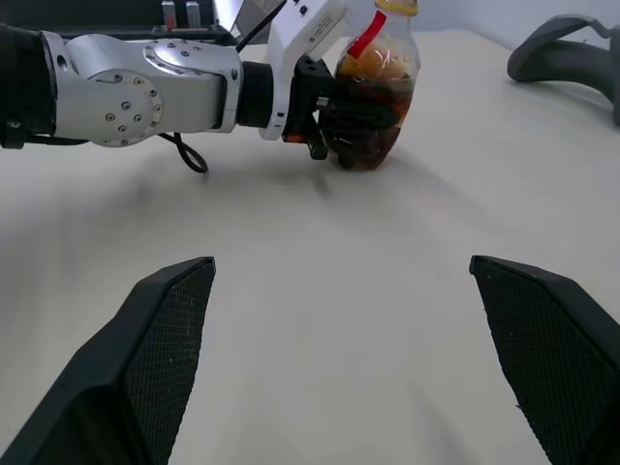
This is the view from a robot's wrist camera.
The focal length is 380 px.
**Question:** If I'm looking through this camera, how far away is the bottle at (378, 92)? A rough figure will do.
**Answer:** Maybe 0.31 meters.

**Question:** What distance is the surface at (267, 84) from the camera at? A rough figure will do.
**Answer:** The depth is 0.28 meters.

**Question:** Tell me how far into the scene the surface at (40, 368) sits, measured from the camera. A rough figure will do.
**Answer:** About 0.20 meters.

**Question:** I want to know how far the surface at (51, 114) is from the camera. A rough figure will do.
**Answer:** Roughly 0.23 meters.

